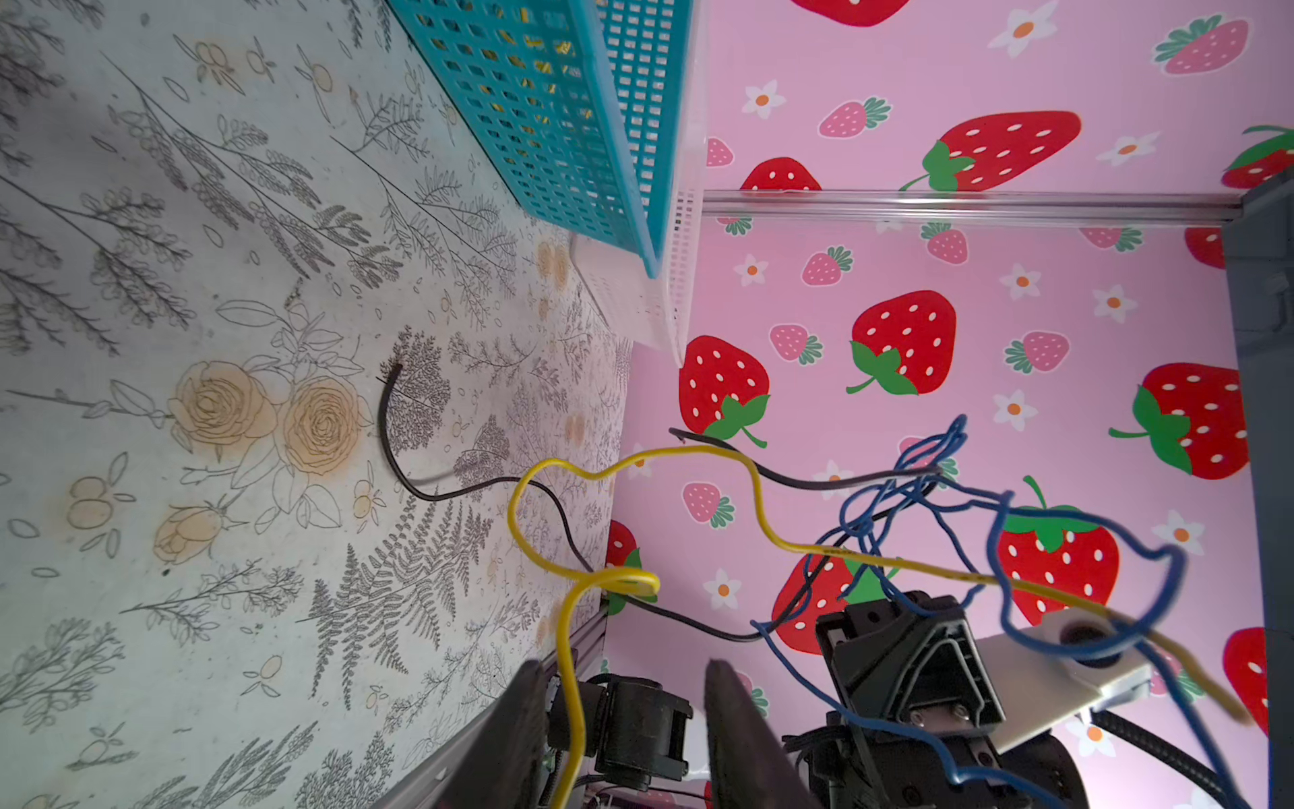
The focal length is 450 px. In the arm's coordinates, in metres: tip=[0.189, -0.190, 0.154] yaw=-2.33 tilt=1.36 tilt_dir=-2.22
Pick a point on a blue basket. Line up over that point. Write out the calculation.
Blue basket: pixel (559, 77)
Going straight down, the gripper lands at: (86, 585)
Gap right in the image ≈ 0.154 m
Gap up in the image ≈ 0.143 m
Image right, in the arm's axes = (cos(yaw), sin(yaw)) = (cos(-2.33), sin(-2.33)) = (-0.688, -0.725)
Image up, in the arm's axes = (-sin(yaw), cos(yaw)) = (0.725, -0.688)
Move = gap right · image right + gap up · image up = 0.154 · (-0.688, -0.725) + 0.143 · (0.725, -0.688) = (-0.002, -0.210) m
New position = tip + move = (0.189, -0.190) + (-0.002, -0.210) = (0.187, -0.400) m
Length of the move = √((-0.002)² + (-0.210)²) = 0.210 m
Lined up already (within 0.02 m)? 0.210 ≥ 0.02, so no
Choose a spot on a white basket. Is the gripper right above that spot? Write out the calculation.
White basket: pixel (613, 265)
Going straight down, the gripper lands at: (86, 585)
Gap right in the image ≈ 0.374 m
Gap up in the image ≈ 0.062 m
Image right, in the arm's axes = (cos(yaw), sin(yaw)) = (cos(-2.33), sin(-2.33)) = (-0.688, -0.725)
Image up, in the arm's axes = (-sin(yaw), cos(yaw)) = (0.725, -0.688)
Move = gap right · image right + gap up · image up = 0.374 · (-0.688, -0.725) + 0.062 · (0.725, -0.688) = (-0.212, -0.314) m
New position = tip + move = (0.189, -0.190) + (-0.212, -0.314) = (-0.023, -0.504) m
Length of the move = √((-0.212)² + (-0.314)²) = 0.379 m
Lined up (within 0.02 m)? 0.379 ≥ 0.02, so no
